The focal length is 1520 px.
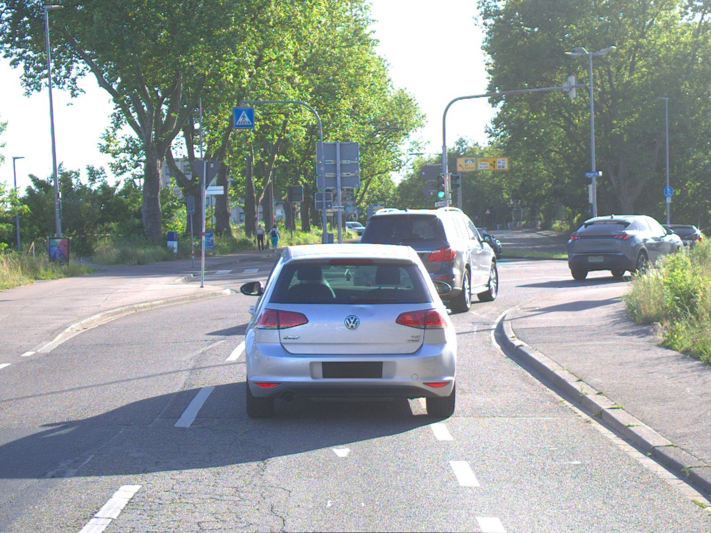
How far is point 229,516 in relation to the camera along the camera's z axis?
829cm

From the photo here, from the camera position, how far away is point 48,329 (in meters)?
23.8

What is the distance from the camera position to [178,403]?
13937 millimetres

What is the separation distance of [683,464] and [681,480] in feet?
1.25

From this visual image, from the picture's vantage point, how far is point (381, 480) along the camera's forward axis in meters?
9.65

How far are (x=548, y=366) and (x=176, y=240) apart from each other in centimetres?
5665

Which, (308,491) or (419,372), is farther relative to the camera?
(419,372)

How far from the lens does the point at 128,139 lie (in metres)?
73.3

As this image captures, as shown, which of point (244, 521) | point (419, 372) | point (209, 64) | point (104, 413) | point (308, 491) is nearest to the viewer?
point (244, 521)

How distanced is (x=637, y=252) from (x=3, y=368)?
868 inches

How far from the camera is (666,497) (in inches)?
360

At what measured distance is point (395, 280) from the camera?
39.2 ft

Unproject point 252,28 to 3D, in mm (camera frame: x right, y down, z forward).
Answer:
(-4400, -10128, 65199)

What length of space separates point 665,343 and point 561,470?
9.46 meters

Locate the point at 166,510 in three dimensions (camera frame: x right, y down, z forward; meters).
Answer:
(-1.06, 1.36, 8.54)

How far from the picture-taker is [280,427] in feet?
40.4

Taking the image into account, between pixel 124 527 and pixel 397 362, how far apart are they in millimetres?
4201

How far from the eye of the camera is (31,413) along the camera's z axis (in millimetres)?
13537

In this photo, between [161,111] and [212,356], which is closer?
[212,356]

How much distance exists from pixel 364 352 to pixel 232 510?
3347mm

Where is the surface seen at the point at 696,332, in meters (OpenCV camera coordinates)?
(4.37, 0.85, 19.51)

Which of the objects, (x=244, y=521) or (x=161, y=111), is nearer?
(x=244, y=521)

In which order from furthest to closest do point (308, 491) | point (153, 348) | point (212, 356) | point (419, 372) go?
1. point (153, 348)
2. point (212, 356)
3. point (419, 372)
4. point (308, 491)
